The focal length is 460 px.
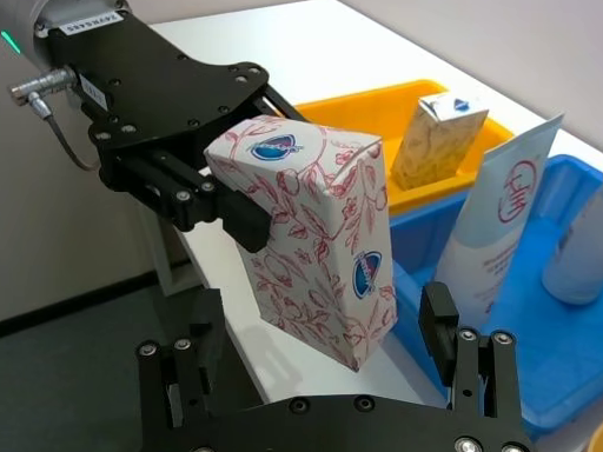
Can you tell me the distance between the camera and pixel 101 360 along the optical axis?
1213mm

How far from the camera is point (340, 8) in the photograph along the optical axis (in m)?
0.875

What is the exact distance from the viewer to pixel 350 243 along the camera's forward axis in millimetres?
168

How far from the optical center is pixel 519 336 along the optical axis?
35.5 cm

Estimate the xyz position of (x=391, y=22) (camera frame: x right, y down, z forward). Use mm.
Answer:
(155, -349, 806)

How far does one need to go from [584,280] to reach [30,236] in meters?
1.151

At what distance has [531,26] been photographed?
56.7 centimetres

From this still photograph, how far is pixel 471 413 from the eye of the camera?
12.5 cm

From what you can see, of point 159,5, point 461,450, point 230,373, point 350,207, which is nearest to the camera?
point 461,450

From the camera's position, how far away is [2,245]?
109.1cm

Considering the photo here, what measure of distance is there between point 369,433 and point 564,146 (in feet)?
1.847

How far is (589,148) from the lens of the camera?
551mm

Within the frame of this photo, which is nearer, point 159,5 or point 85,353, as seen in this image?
point 159,5

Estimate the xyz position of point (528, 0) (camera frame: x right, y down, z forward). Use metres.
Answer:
(0.272, -0.270, 0.559)

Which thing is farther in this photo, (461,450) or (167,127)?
(167,127)

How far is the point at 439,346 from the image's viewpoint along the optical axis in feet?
0.500

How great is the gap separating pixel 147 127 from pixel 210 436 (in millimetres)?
127

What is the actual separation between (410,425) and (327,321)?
8.3 centimetres

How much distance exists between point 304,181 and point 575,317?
0.316 meters

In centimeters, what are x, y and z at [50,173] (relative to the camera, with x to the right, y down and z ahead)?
(-54.9, -11.4, 101.4)

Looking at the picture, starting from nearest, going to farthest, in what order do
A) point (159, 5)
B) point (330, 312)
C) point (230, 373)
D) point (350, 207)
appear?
1. point (350, 207)
2. point (330, 312)
3. point (159, 5)
4. point (230, 373)

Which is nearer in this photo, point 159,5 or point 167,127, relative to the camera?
point 167,127

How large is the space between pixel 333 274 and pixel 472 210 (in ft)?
0.397
